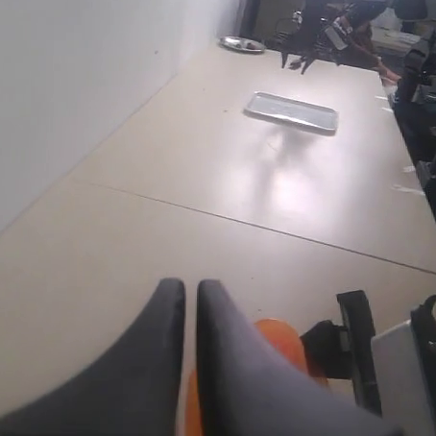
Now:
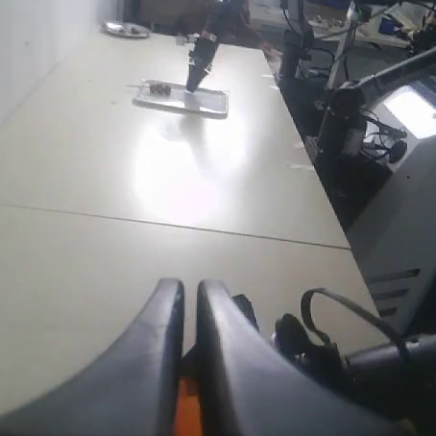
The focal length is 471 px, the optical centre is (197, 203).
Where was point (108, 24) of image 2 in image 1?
[225, 38]
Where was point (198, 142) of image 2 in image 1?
[305, 155]
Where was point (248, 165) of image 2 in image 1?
[353, 183]
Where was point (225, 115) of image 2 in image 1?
[333, 132]
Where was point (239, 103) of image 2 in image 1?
[349, 121]
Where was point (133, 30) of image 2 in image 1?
[248, 45]
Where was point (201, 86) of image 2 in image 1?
[311, 103]
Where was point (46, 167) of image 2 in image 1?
[161, 163]
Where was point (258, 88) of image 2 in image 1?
[370, 109]
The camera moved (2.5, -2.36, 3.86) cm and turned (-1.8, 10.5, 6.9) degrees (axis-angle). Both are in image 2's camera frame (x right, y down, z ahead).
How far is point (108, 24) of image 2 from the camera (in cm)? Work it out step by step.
Match in image 1: (225, 38)
Lens distortion: small
Without the rotation = (225, 38) rotated by (1.8, -10.5, -6.9) degrees = (117, 23)
Shift in x = 117 - 108 = 9 px, too small to triangulate
Depth by eye ≈ 181.0 cm
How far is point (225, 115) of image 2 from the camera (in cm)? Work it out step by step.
Match in image 1: (333, 132)
Lens distortion: small
Without the rotation = (333, 132) rotated by (1.8, -10.5, -6.9) degrees = (234, 109)
Shift in x = 234 - 225 = 9 px, too small to triangulate
Depth by eye ≈ 125.4 cm
